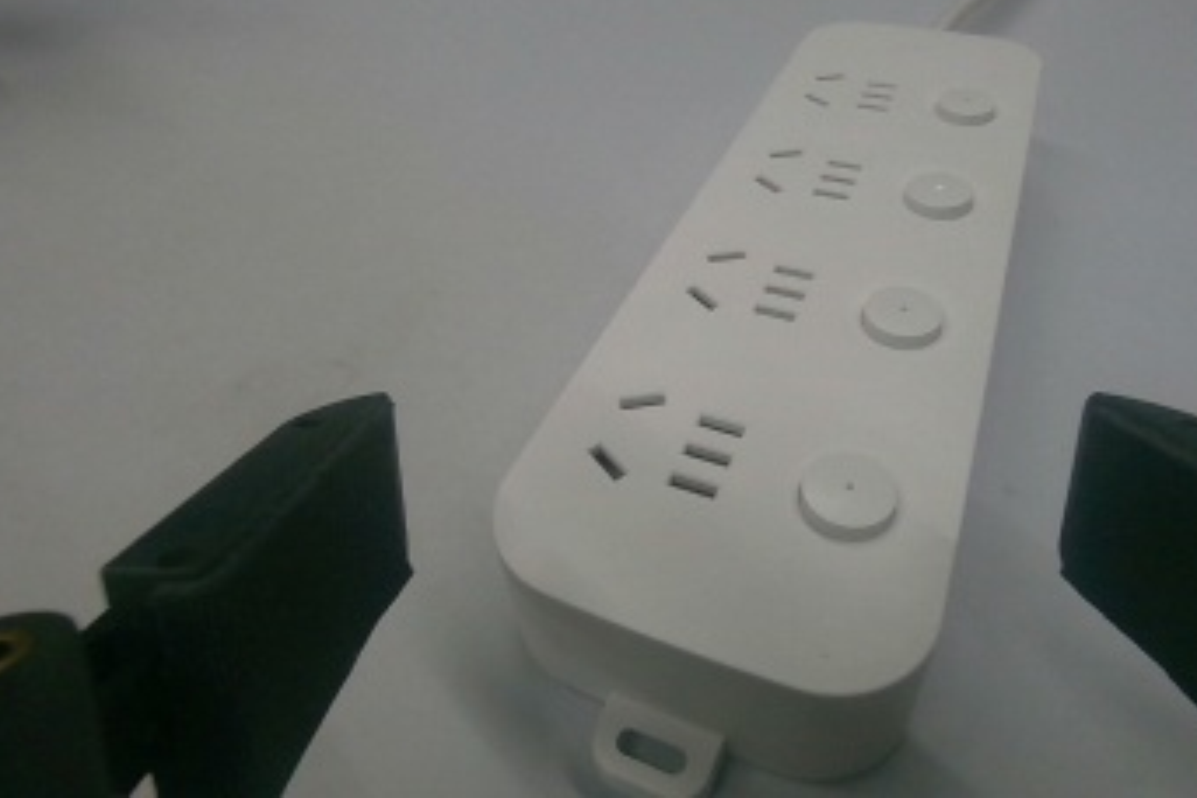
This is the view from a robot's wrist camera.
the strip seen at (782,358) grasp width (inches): 2.6
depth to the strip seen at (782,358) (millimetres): 133
